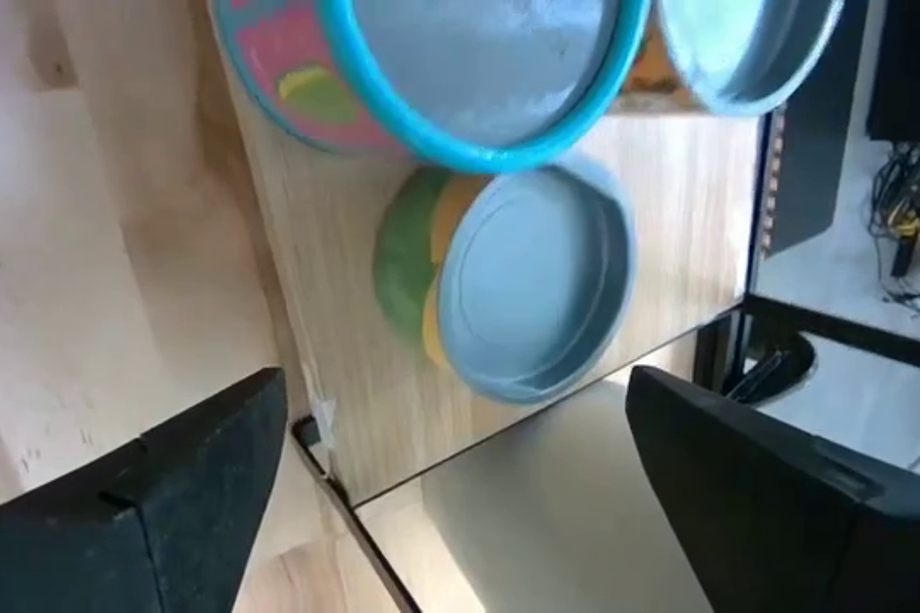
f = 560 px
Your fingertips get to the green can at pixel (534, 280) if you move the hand 22 mm to the right, 9 mm up and 51 mm forward.
